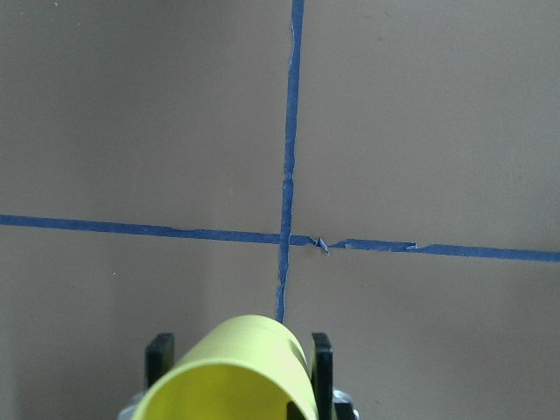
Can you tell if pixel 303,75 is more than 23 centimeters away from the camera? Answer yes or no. Yes
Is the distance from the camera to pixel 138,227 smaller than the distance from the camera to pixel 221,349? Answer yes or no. No
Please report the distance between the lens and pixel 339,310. ~39.9 centimeters
